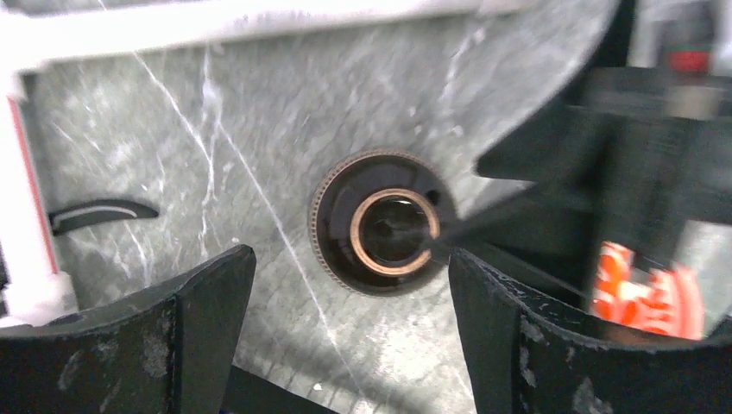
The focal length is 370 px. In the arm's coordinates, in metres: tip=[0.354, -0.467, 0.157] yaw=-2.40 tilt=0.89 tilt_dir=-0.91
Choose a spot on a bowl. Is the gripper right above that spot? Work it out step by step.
Bowl: pixel (381, 222)
Where the gripper would land: (341, 236)
Error right in the picture ~ 0.023 m
Error up in the picture ~ 0.009 m
Picture right, in the arm's axes = (cos(yaw), sin(yaw)) = (cos(-2.40), sin(-2.40)) = (-0.737, -0.675)
Picture up, in the arm's axes = (-sin(yaw), cos(yaw)) = (0.675, -0.737)
Move = error right * picture right + error up * picture up = 0.023 * (-0.737, -0.675) + 0.009 * (0.675, -0.737) = (-0.011, -0.022) m
Target = tip + move = (0.354, -0.467) + (-0.011, -0.022) = (0.343, -0.489) m
Distance to move = sqrt((-0.011)**2 + (-0.022)**2) = 0.025 m
Lined up (within 0.02 m)? 0.025 >= 0.02, so no
